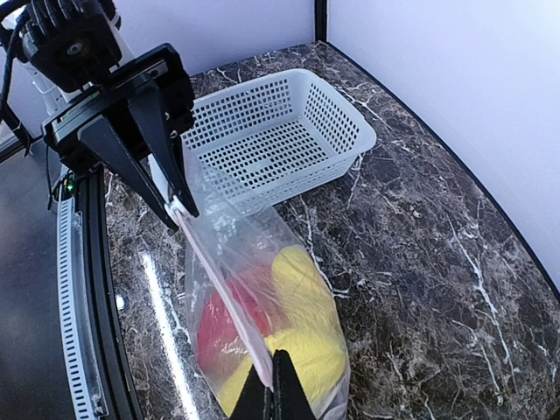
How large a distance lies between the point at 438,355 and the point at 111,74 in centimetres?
49.1

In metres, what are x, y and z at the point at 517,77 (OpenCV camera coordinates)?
(0.410, -0.222, 0.349)

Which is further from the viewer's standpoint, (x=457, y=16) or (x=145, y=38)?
(x=145, y=38)

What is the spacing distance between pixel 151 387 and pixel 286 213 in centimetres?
35.2

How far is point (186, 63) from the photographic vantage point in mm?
788

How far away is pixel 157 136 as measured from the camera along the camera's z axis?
15.3 centimetres

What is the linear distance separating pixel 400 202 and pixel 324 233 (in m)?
0.152

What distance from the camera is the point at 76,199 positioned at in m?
0.568

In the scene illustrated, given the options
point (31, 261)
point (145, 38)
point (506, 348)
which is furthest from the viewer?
point (145, 38)

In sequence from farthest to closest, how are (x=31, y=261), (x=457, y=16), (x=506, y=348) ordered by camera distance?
1. (x=31, y=261)
2. (x=457, y=16)
3. (x=506, y=348)

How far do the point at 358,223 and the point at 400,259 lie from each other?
0.092m

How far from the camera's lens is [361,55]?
2.450 feet

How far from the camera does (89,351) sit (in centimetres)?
38.8

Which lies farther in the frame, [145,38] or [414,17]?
[145,38]

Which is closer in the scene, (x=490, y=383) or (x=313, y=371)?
(x=313, y=371)

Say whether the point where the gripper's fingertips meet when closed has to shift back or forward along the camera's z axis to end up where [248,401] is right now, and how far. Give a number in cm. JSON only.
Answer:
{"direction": "back", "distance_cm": 3.0}

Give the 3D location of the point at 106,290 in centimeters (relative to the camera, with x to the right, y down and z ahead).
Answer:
(-28.5, 13.7, 45.0)

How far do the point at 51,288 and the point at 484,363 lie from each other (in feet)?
2.481

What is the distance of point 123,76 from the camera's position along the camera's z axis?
6.17 inches

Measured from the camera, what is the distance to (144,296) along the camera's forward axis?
44.2cm

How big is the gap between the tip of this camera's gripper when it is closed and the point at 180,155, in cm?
14.6

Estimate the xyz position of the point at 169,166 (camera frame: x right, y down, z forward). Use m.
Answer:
(-0.055, -0.024, 0.155)

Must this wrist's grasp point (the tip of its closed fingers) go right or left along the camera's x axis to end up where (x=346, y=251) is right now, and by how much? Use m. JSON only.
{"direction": "right", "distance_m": 0.116}

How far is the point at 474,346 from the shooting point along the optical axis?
348 mm

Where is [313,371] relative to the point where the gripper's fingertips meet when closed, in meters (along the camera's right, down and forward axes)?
(0.026, 0.049, 0.076)

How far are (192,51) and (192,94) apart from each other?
70.7 centimetres

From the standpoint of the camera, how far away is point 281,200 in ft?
1.652
